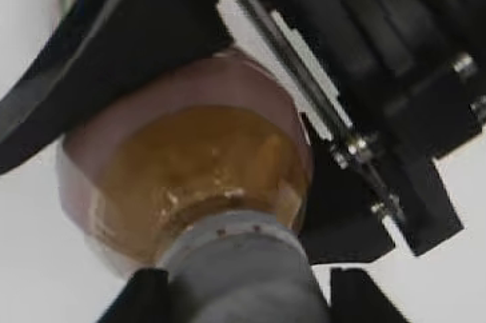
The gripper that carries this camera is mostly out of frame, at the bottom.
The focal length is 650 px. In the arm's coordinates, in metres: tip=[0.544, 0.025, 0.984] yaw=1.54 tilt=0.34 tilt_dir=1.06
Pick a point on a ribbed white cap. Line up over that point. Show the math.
Ribbed white cap: pixel (247, 319)
Spot straight below the gripper: (251, 321)
Error right in the picture ≈ -0.004 m
Error up in the picture ≈ 0.013 m
Picture right, in the arm's axes = (cos(yaw), sin(yaw)) = (cos(1.54), sin(1.54)) = (0.031, 1.000)
Picture up, in the arm's axes = (-sin(yaw), cos(yaw)) = (-1.000, 0.031)
Move = error right × picture right + error up × picture up = -0.004 × (0.031, 1.000) + 0.013 × (-1.000, 0.031) = (-0.013, -0.004) m
New position = tip + move = (0.544, 0.025) + (-0.013, -0.004) = (0.531, 0.021) m
Distance to move = √((-0.013)² + (-0.004)²) = 0.014 m
Lined up already (within 0.02 m)? 0.014 < 0.02, so yes
